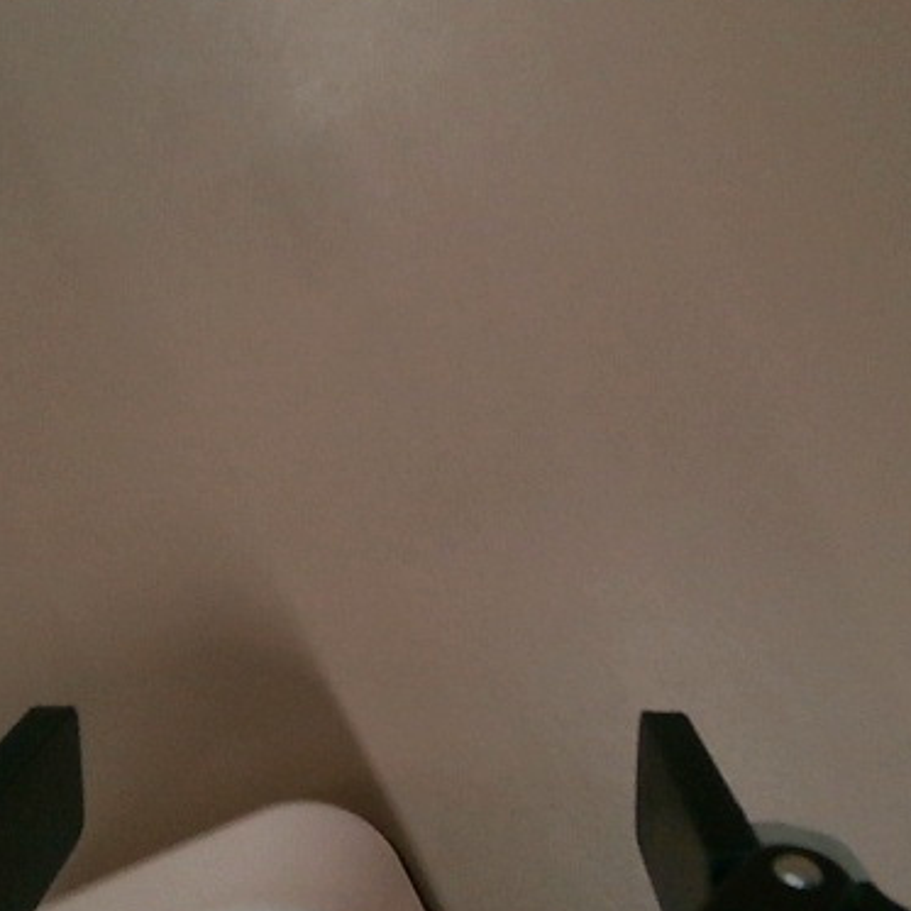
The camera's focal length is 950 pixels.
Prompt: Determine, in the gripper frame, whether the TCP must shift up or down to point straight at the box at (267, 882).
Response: Down.

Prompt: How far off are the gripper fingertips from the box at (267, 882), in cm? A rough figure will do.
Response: 20cm.

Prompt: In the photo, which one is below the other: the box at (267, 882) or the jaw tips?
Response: The box at (267, 882).

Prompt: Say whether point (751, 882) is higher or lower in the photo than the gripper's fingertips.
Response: Lower.

